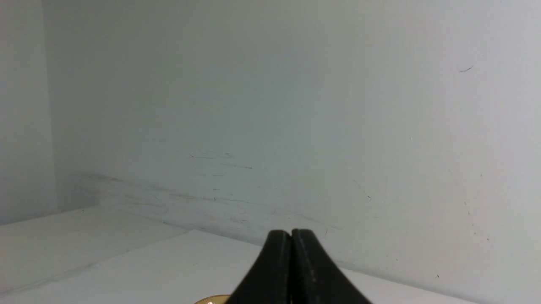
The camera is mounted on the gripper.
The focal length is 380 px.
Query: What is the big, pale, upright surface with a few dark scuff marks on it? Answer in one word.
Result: Wall
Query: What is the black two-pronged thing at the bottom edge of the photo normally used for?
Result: It is normally used for gripping and picking up objects.
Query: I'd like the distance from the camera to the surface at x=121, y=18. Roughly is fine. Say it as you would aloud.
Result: One thousand one hundred eighty-seven millimetres
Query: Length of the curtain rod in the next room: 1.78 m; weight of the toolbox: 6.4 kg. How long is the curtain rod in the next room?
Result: The curtain rod in the next room is 1.78 m long.
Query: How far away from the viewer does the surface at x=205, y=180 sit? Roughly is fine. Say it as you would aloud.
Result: One thousand one hundred seven millimetres
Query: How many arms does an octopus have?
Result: An octopus has eight arms.
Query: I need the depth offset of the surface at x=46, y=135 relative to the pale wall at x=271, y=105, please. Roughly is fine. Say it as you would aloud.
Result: Four hundred eighty-eight millimetres
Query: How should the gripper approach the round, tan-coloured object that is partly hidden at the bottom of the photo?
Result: Move in slowly and get a clearer view of it before closing the jaws, since most of it is hidden.
